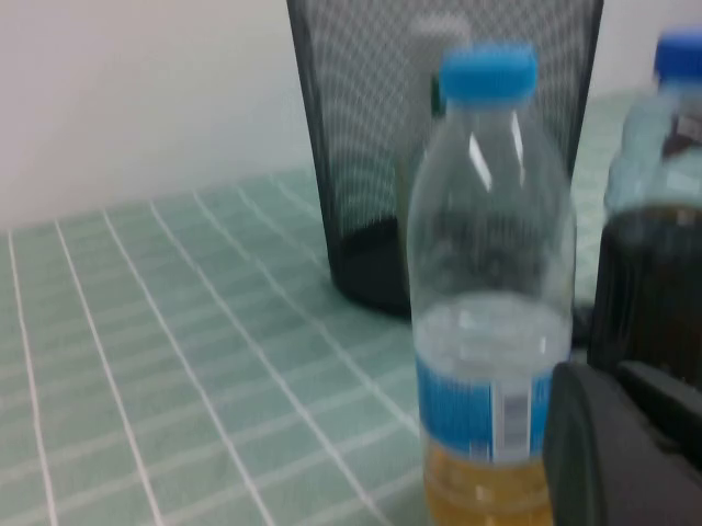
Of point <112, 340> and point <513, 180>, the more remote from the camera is point <112, 340>.
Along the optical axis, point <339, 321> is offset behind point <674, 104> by 183 millimeters.
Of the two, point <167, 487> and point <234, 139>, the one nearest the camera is point <167, 487>.
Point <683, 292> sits 324 millimeters from the camera.
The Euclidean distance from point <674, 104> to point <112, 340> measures 400 millimeters.
